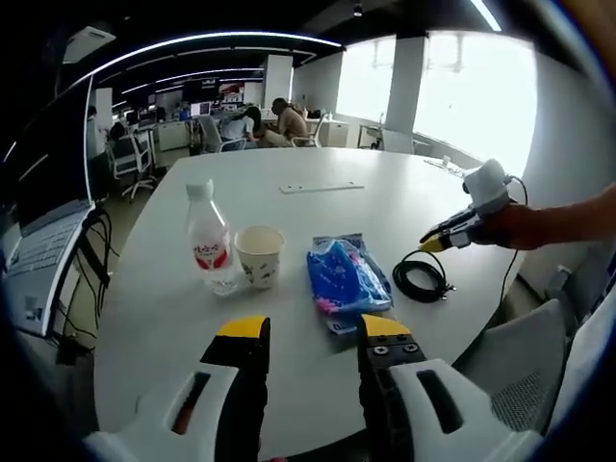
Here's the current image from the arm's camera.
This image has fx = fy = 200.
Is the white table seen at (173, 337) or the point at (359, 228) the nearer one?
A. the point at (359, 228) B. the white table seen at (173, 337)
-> B.
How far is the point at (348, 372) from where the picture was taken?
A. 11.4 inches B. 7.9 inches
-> B.
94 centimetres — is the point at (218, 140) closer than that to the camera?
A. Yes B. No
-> B.
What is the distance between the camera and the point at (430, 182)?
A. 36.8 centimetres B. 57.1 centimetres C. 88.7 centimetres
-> C.
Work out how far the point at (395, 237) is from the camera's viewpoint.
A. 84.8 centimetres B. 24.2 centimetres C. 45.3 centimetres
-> C.
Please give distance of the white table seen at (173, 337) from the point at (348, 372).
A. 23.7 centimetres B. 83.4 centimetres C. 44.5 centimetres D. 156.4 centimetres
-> A.
